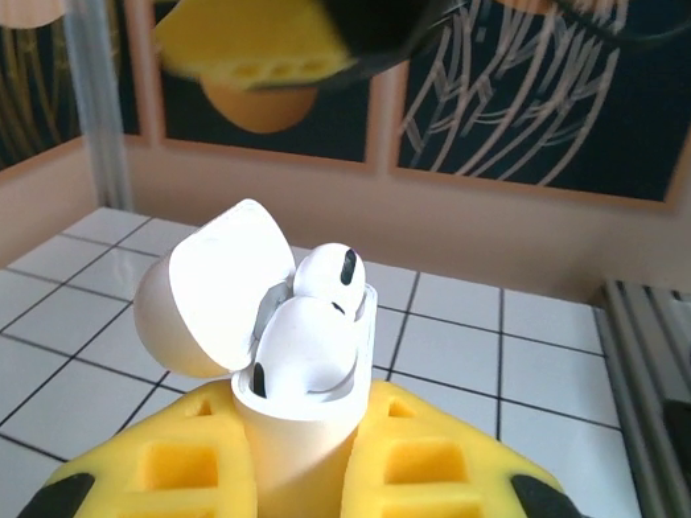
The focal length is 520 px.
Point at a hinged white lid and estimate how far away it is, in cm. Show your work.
Location: (198, 297)
Opposite edges: (181, 243), (252, 342)
Size in pixels = sqrt((252 - 181)^2 + (342 - 243)^2) = 122 px
Actual size: about 1.9 cm
Distance = focal length * actual size / size in pixels = 520 * 1.9 / 122 = 8.1 cm
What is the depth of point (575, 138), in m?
0.60
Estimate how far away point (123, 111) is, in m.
0.81
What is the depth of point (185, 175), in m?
0.81
